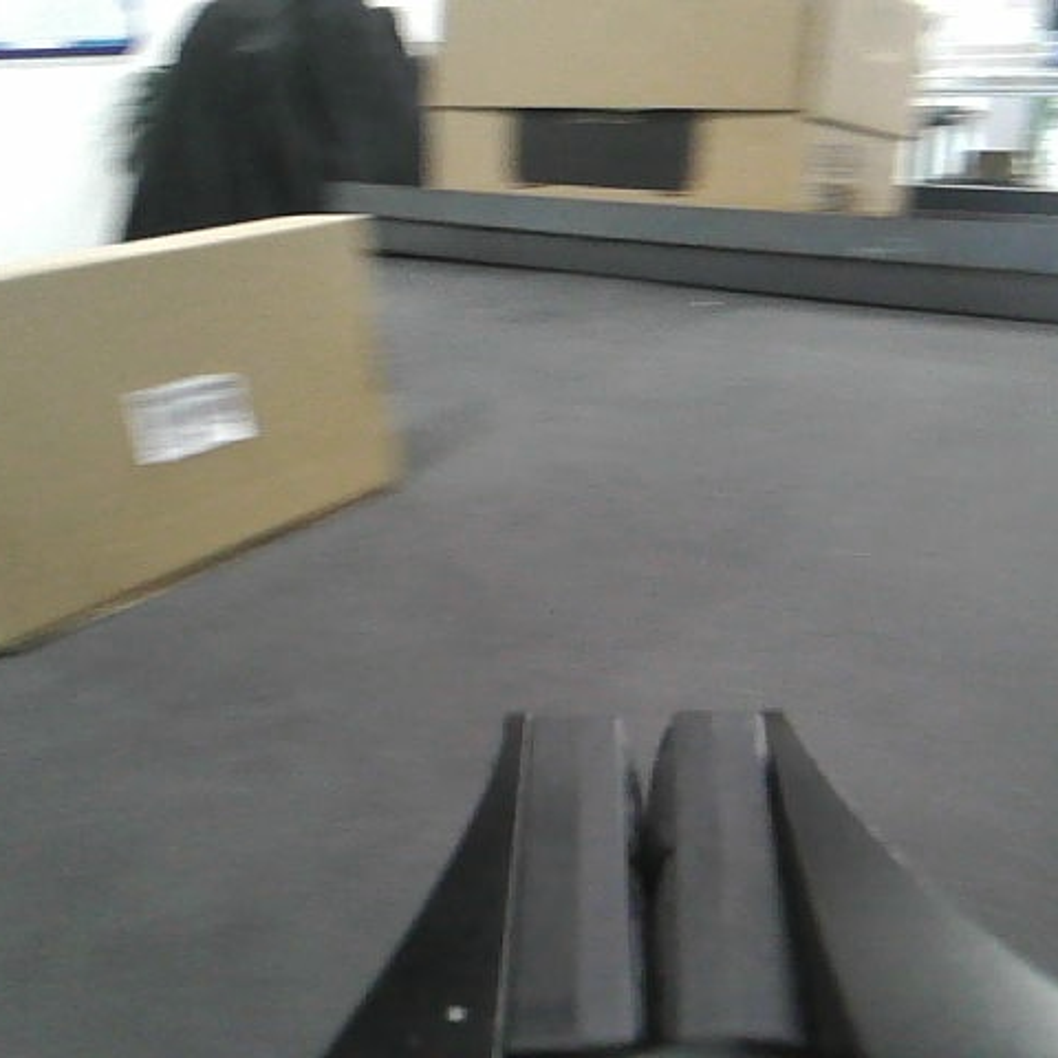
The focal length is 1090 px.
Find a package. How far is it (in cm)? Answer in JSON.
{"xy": [159, 452], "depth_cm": 48.7}
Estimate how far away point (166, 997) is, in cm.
29.4
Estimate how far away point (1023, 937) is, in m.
0.304
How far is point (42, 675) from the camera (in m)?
0.449
